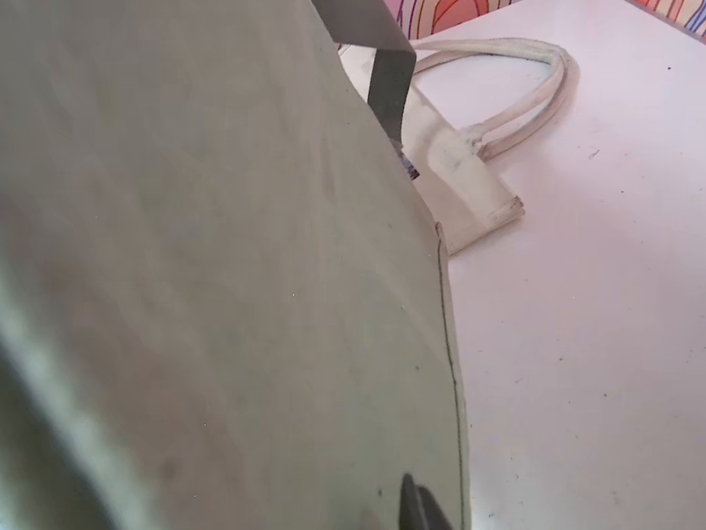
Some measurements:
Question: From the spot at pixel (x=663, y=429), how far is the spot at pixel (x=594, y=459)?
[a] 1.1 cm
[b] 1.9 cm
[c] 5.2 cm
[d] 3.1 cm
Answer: [c]

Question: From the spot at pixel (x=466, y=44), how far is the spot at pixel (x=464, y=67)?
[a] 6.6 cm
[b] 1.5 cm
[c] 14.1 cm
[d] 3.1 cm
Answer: [d]

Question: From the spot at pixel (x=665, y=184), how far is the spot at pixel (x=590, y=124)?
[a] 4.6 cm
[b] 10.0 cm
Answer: [b]

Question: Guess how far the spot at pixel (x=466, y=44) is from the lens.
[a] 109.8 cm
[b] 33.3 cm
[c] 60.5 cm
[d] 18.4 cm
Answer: [c]

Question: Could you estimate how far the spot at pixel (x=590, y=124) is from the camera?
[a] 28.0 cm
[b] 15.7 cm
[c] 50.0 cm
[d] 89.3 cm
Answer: [c]

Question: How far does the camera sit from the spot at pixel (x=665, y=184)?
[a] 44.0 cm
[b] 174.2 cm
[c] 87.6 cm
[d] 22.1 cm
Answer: [a]

